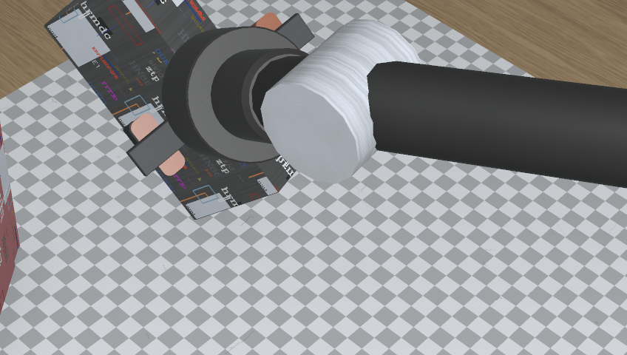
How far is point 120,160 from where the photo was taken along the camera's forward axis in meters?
0.967

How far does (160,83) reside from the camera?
835 mm

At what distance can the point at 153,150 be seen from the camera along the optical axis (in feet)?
2.504

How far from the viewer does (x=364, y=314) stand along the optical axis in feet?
2.884

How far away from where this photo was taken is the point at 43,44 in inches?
95.33

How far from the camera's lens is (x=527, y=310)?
0.888 metres

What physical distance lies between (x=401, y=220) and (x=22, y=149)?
0.276 metres

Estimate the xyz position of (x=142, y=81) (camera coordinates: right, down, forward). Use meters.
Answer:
(-0.107, -0.060, 0.842)

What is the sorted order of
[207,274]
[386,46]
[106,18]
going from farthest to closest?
[207,274] → [106,18] → [386,46]

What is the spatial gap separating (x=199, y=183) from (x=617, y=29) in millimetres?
1798

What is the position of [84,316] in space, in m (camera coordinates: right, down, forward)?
(-0.147, 0.089, 0.867)

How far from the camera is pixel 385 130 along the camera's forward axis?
1.934 ft

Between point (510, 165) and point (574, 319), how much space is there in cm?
33.9

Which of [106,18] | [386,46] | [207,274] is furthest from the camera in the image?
[207,274]

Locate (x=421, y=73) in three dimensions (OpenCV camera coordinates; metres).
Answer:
(0.047, -0.045, 0.587)

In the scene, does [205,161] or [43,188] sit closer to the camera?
[205,161]

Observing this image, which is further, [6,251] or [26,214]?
[26,214]

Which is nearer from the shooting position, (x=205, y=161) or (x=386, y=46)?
(x=386, y=46)

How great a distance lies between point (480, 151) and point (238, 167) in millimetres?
299

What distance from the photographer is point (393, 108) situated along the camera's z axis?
1.918 ft

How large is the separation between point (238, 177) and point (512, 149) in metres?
0.317

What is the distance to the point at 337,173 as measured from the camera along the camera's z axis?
0.603 metres
